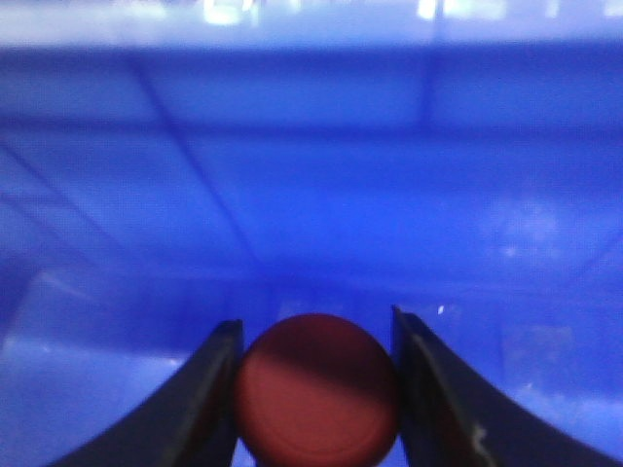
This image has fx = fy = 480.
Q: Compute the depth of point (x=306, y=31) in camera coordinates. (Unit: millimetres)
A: Looks like 101 millimetres.
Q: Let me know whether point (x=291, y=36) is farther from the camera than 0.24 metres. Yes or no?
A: no
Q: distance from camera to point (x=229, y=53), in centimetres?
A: About 10.5 centimetres from the camera.
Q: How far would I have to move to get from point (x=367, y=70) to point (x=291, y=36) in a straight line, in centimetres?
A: ~1.8 centimetres
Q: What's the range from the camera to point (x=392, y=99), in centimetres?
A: I'd say 11.2 centimetres.
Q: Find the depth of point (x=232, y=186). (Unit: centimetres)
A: Estimated at 15.5 centimetres.
